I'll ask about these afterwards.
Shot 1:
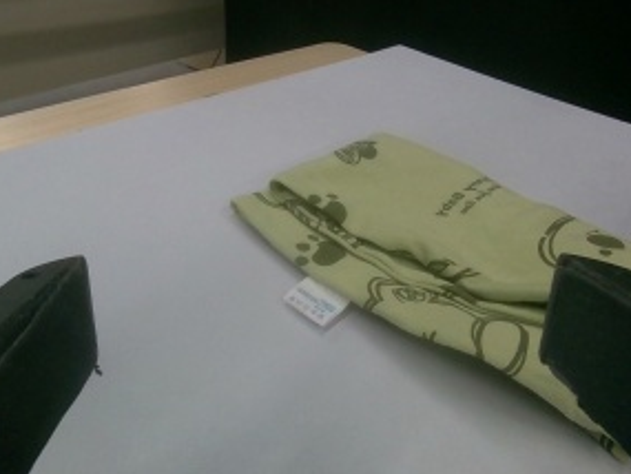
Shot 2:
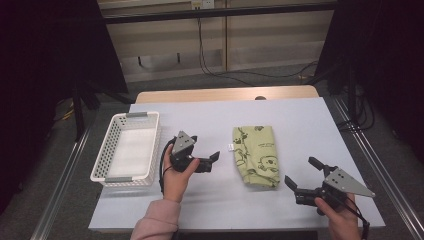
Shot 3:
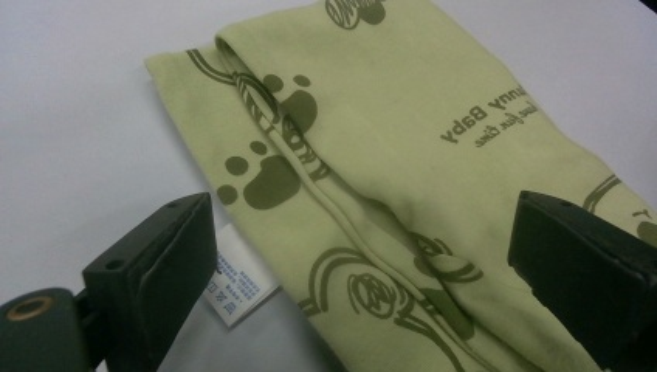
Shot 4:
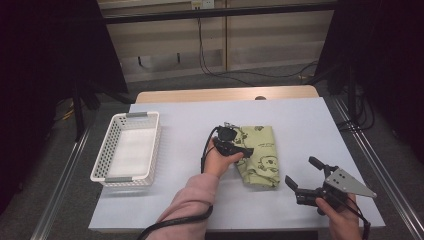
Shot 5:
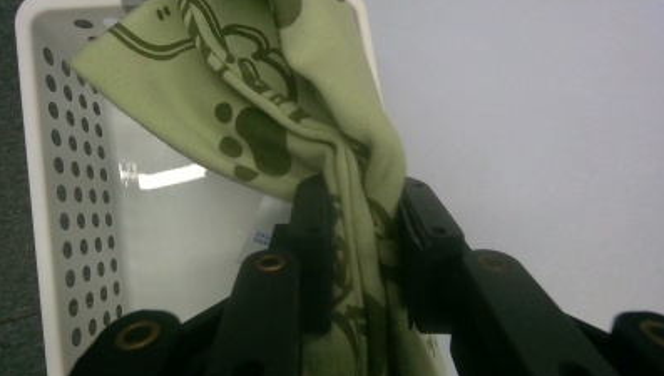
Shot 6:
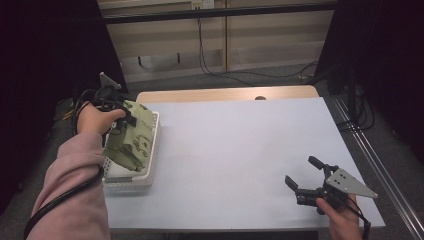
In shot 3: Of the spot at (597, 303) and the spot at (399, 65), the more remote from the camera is the spot at (399, 65).
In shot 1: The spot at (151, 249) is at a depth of 25.2 cm.
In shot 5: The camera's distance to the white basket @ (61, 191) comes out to 18.0 cm.
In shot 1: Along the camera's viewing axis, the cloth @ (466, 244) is 25.6 cm out.
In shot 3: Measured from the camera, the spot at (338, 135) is 12.7 cm away.
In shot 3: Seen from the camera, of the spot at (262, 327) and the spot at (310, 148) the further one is the spot at (310, 148).
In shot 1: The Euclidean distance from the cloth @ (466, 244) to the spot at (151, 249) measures 16.5 cm.
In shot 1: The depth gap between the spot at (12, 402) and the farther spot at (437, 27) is 82.7 cm.
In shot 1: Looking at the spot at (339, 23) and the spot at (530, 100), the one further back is the spot at (339, 23).
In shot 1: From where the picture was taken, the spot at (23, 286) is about 7.4 cm away.
